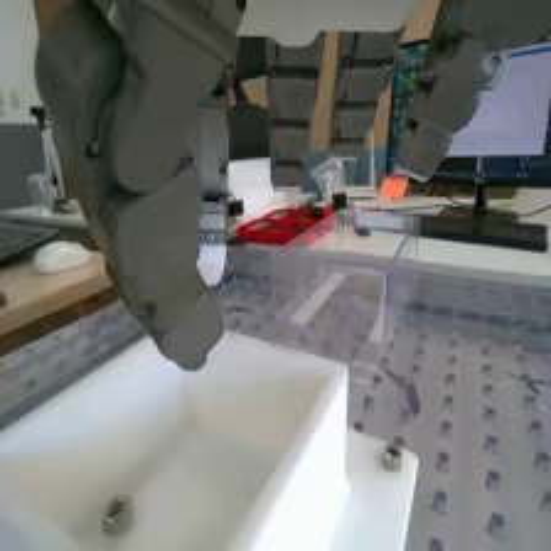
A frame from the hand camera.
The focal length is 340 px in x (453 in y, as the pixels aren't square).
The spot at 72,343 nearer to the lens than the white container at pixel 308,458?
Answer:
nope
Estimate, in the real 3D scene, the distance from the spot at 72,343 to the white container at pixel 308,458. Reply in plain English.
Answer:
I get 28 centimeters.
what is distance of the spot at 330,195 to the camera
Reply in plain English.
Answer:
It's 124 centimeters away.
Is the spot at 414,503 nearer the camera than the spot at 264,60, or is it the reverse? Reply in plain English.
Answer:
The nearer one is the spot at 414,503.
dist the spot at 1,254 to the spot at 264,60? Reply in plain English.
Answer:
The distance is about 94 centimeters.
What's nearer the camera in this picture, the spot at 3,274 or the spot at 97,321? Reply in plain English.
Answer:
It's the spot at 97,321.
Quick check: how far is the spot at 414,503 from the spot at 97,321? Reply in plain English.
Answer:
Around 31 centimeters.
